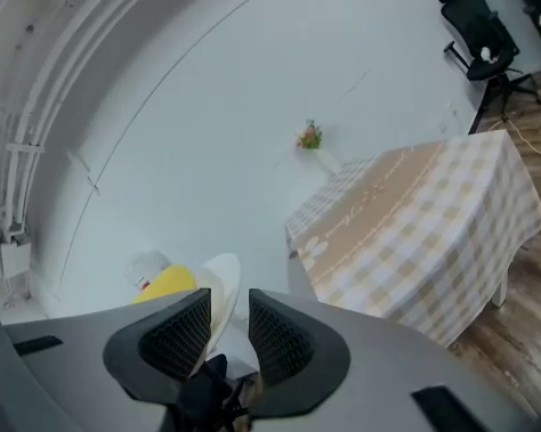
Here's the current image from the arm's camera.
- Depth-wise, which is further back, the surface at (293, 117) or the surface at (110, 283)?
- The surface at (110, 283) is more distant.
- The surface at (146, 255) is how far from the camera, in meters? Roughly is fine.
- Somewhere near 1.15 metres.
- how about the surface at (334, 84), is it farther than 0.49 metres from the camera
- yes
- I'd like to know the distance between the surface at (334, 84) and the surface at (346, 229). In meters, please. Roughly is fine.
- It's about 1.02 metres.
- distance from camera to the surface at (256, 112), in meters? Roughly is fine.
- Roughly 1.01 metres from the viewpoint.
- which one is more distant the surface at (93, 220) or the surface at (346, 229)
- I'd go with the surface at (93, 220).
